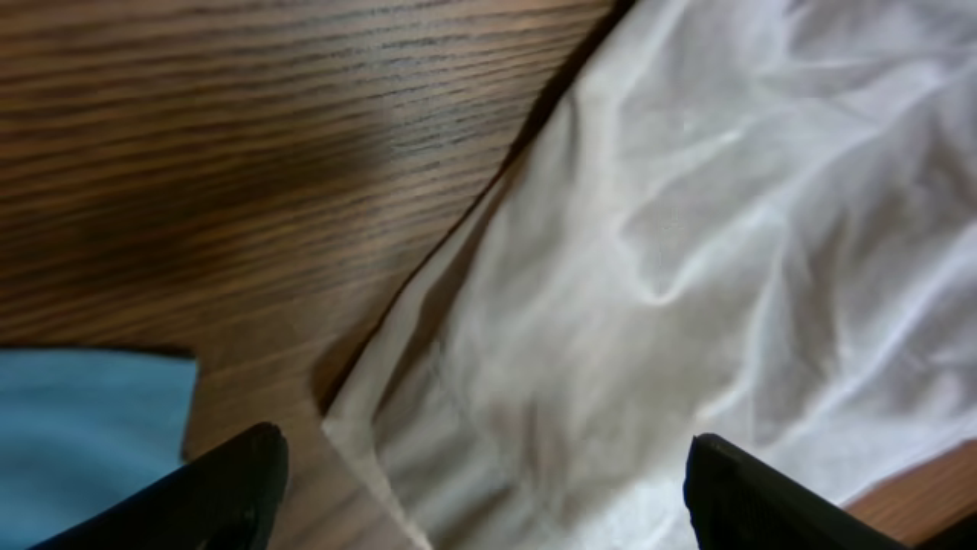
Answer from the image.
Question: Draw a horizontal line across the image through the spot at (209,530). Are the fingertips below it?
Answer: no

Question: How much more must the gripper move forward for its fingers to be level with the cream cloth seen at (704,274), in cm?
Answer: about 8.4 centimeters

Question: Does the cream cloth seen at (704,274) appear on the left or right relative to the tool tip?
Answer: right

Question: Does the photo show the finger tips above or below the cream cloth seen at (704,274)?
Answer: below

